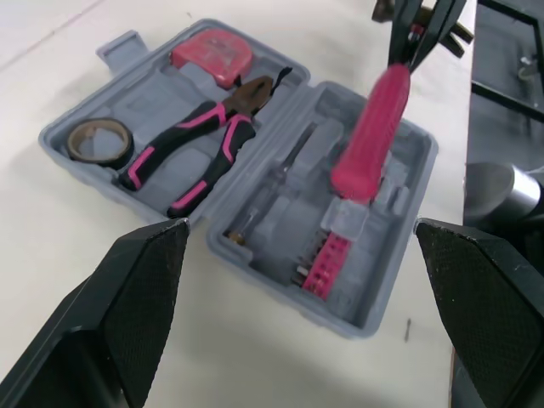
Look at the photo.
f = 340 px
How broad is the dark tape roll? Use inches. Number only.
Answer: 1.7
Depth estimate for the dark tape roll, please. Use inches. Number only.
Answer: 9.1
